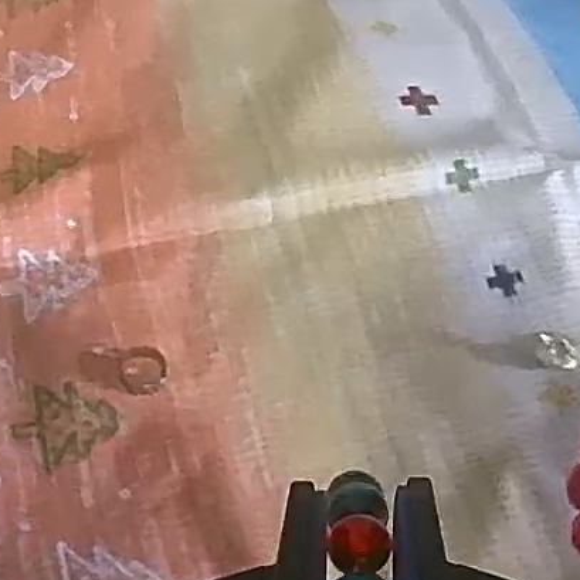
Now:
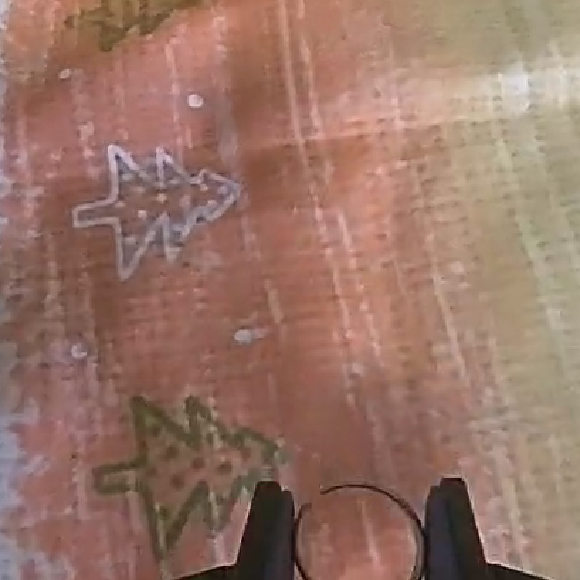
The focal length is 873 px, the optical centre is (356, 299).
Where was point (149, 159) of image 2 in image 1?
[44, 257]
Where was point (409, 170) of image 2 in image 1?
[197, 259]
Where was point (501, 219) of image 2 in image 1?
[251, 283]
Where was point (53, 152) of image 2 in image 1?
out of view
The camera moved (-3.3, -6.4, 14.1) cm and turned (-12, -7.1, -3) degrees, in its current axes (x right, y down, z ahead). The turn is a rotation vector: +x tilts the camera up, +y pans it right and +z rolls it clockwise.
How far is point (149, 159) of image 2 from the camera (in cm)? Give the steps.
Match in image 1: (44, 257)
Lens distortion: too large to triangulate
Depth by eye ≈ 21.8 cm
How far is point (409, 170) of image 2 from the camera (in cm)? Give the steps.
Match in image 1: (197, 259)
Lens distortion: small
Without the rotation = (197, 259) rotated by (12, 7.1, 3) degrees = (311, 67)
Disparity in y = 67 - 170 = -103 px
Pixels from centre = 67 - 299 = -232 px
Depth = (focal length · move down - pixels from centre · move ahead) / disparity = (873 · (-6.4) - (-232) · 14.1) / (-103) = (-5587.2 - (-3271.2)) / (-103) = -2316 / (-103) = 22.5 cm
